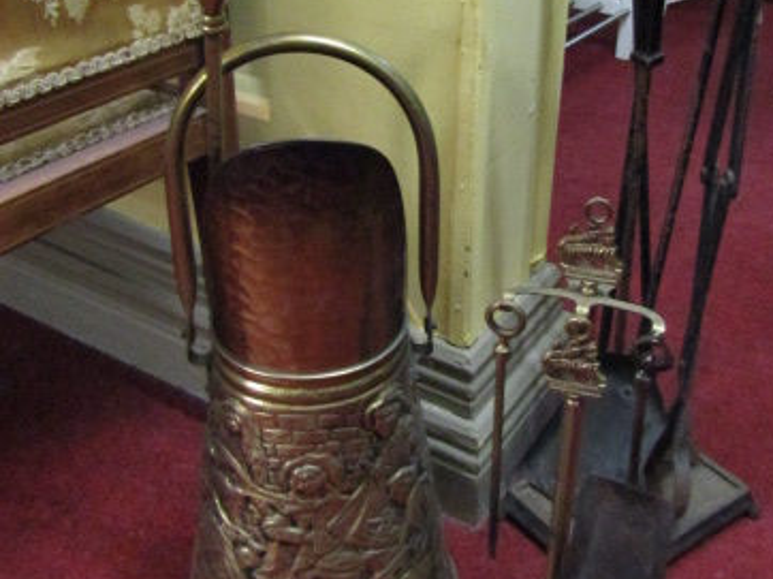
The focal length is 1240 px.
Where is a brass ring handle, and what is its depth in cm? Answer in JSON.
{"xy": [317, 50], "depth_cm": 84.5}
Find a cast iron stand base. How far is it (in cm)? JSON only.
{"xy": [613, 464], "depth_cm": 113.8}
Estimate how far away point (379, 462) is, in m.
0.92
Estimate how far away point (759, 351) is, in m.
1.40
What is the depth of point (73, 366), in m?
1.33
